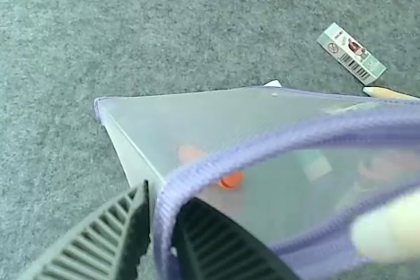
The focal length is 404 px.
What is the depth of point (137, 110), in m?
0.287
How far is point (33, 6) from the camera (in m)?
0.323
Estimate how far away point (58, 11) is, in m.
0.325
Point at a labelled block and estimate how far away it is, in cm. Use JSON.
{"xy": [352, 53], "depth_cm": 35.4}
